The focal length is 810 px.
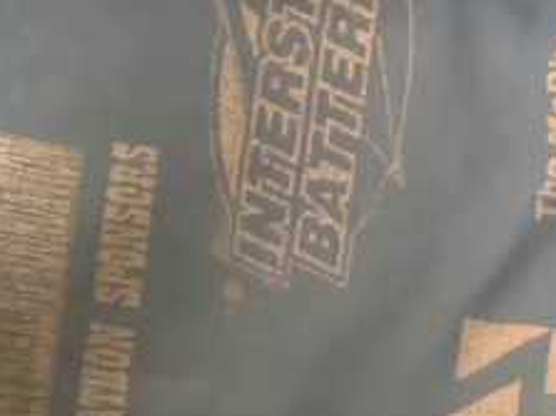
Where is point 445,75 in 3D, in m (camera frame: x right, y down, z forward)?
(0.048, -0.037, 0.228)

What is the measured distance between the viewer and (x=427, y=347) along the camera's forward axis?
22.9cm

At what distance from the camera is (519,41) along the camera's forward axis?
0.229 m

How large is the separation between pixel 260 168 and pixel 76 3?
65 millimetres

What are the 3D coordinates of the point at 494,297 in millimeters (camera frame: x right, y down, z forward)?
(63, 26, 229)

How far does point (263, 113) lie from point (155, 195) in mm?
37

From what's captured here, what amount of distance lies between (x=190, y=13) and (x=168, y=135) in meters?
0.034

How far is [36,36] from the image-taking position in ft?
0.733

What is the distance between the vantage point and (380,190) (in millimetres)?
228

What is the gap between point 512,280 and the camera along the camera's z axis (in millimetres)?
229

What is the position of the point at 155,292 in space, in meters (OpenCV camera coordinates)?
(-0.033, 0.023, 0.225)

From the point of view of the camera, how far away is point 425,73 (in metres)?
0.228

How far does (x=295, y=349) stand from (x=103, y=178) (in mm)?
71

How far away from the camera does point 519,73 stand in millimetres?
229

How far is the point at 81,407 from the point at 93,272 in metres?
0.037

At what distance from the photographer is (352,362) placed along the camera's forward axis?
0.747 ft

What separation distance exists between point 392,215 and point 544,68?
61 mm

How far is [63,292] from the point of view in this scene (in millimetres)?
224
